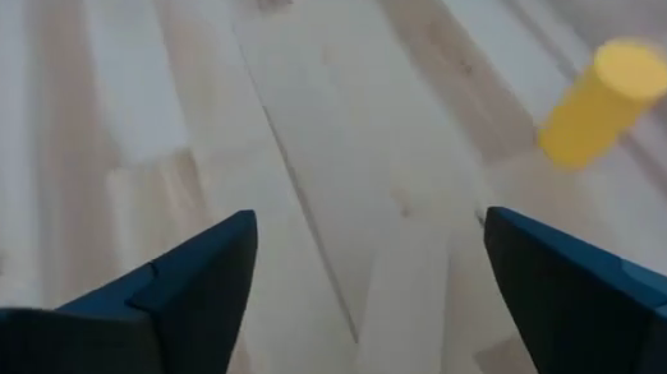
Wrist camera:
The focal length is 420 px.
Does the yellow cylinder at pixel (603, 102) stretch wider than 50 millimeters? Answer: Nope.
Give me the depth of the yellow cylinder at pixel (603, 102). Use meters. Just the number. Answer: 0.167
